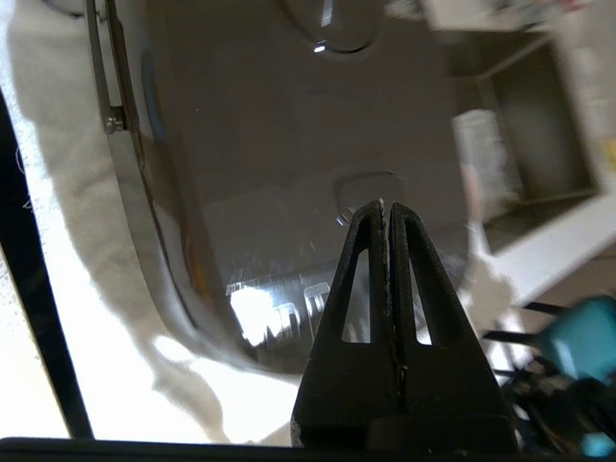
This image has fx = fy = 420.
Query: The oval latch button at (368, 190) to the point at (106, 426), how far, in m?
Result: ~0.30 metres
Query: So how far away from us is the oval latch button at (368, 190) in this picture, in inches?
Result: Around 11 inches.
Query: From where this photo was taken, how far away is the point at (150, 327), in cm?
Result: Estimated at 39 centimetres.
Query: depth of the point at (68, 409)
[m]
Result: Close to 0.35 metres.
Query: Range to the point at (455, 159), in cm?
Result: 34 centimetres or so.
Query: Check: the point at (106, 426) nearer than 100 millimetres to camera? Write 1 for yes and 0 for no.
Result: 0
